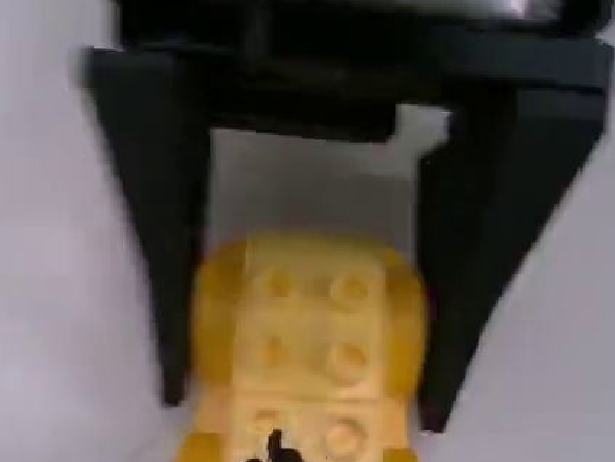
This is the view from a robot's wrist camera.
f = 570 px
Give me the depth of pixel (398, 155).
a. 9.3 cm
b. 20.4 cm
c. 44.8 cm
b
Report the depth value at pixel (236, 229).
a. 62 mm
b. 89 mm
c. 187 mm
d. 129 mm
c
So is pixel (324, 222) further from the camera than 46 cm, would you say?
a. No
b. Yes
a
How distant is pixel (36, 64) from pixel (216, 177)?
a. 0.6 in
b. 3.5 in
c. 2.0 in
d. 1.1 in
b
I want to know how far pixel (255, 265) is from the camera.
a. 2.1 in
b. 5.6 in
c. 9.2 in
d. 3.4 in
b
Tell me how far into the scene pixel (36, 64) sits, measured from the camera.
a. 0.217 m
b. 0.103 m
a
